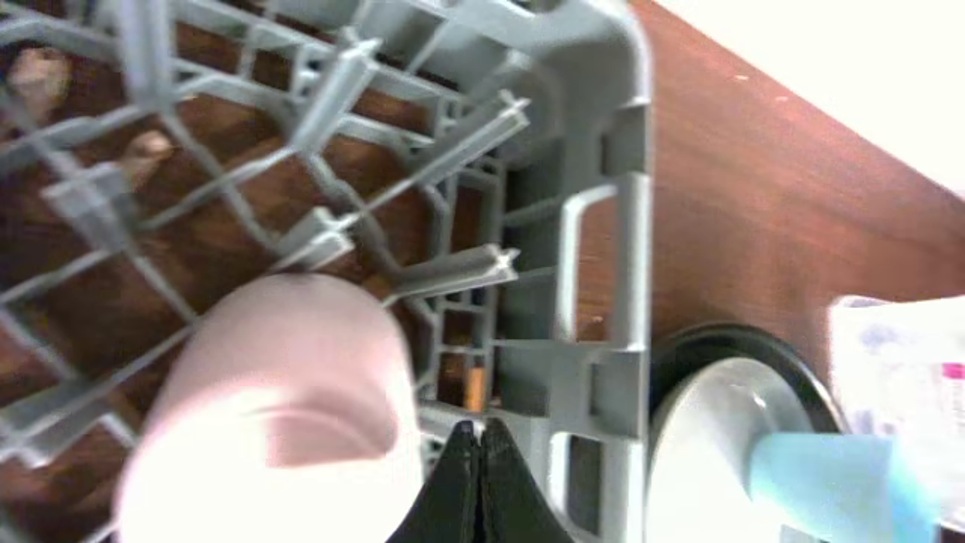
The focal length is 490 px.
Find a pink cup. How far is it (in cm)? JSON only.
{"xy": [287, 394], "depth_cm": 10.0}
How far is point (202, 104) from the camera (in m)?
0.199
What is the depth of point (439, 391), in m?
0.232
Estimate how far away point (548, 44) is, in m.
0.206
